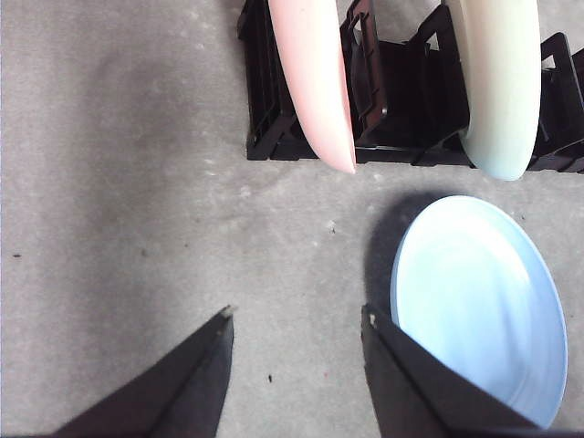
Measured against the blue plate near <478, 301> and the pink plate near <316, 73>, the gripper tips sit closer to the pink plate.
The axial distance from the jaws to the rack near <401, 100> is 29.0 cm.
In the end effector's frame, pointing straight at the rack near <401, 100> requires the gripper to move up.
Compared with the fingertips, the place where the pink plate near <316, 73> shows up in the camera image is higher.
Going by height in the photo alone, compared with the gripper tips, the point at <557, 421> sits lower.
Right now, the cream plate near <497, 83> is 21.3 cm from the gripper tips.
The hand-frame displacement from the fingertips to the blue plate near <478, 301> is 16.2 cm to the right, 13.1 cm down and 22.3 cm forward.
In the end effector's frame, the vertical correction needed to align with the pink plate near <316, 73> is 6.7 cm up.
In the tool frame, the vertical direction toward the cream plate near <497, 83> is up.
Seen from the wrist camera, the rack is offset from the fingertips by 9.3 cm to the right.
